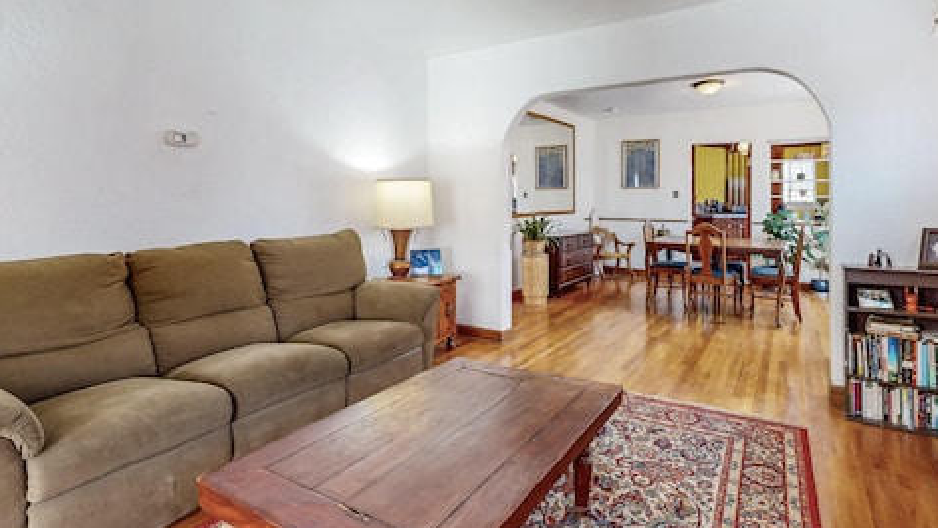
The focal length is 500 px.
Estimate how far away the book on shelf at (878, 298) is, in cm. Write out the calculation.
Opposite edges: (856, 298), (893, 299)
Actual size ≈ 20.3 cm
Size in pixels = √((893 - 856)² + (299 - 298)²) = 37 px
Depth = focal length × actual size / size in pixels = 500 × 20.3 / 37 = 274.3 cm
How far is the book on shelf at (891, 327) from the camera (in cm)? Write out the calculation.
Opposite edges: (864, 324), (918, 330)
Actual size ≈ 29.0 cm
Size in pixels = √((918 - 864)² + (330 - 324)²) = 54 px
Depth = focal length × actual size / size in pixels = 500 × 29.0 / 54 = 268.5 cm
